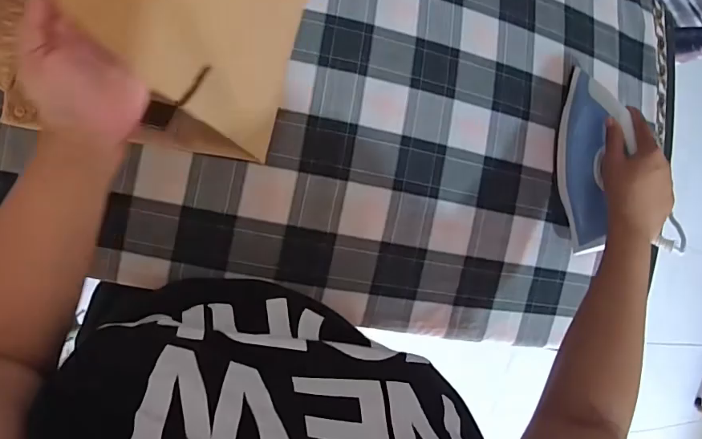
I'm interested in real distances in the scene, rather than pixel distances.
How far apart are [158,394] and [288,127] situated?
11.65 inches

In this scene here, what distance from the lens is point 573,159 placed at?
53.2 cm

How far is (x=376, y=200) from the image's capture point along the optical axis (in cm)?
49.6

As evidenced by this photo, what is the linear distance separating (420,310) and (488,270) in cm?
9.2

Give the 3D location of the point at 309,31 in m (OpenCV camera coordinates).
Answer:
(-0.035, -0.185, 0.464)

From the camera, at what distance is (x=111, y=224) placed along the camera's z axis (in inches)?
16.83

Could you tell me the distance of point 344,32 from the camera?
47.4 cm

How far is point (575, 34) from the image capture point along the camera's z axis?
0.558 m

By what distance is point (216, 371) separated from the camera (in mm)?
260

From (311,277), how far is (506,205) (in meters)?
0.235

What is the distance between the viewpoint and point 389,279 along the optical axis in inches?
20.00

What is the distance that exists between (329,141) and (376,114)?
0.056 metres

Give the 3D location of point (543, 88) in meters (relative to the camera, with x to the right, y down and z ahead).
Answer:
(0.238, -0.147, 0.545)

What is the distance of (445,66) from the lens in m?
0.507

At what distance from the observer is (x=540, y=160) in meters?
0.549

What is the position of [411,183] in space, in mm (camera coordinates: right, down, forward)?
(63, -36, 506)
